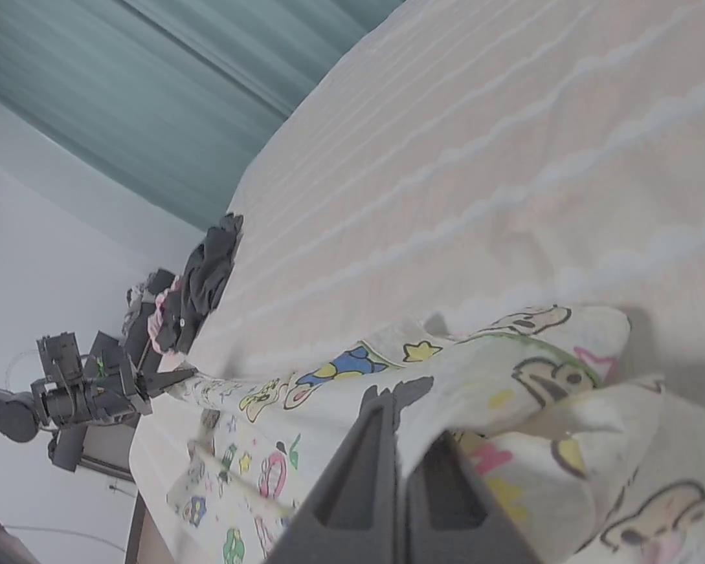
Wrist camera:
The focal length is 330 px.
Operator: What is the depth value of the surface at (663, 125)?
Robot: Around 123 mm.
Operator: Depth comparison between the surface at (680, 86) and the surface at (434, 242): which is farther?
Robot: The surface at (434, 242).
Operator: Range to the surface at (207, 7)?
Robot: Around 1174 mm.
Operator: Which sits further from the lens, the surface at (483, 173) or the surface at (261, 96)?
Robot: The surface at (261, 96).
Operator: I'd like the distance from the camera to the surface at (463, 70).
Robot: Around 324 mm.
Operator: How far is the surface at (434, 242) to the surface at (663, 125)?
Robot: Around 171 mm.
